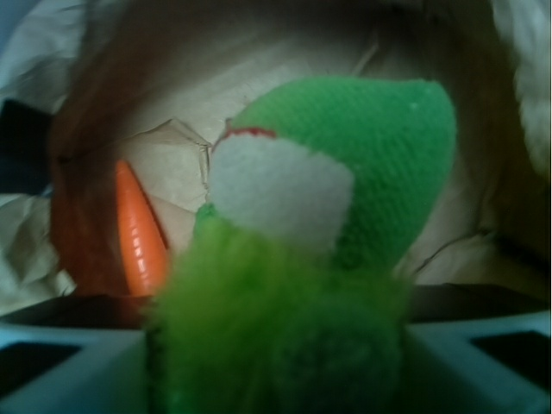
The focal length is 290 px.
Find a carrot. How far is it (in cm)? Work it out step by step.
Location: (144, 254)
Edges: (119, 230), (156, 223)
Size in pixels = √((156 − 119)² + (230 − 223)²) = 38 px
Real size ≈ 2.3 cm
Distance from the camera = focal length × real size / size in pixels = 290 × 2.3 / 38 = 17.6 cm
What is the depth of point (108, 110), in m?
0.167
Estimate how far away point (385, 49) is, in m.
0.166
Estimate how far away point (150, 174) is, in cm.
18.1
